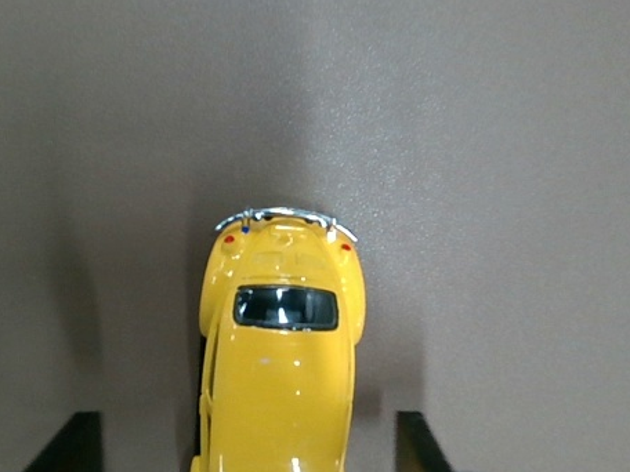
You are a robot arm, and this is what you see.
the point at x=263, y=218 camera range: 6 inches
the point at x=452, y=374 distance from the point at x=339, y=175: 3 inches
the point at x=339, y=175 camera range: 6 inches
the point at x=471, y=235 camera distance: 7 inches
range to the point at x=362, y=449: 7 inches
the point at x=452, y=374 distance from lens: 7 inches
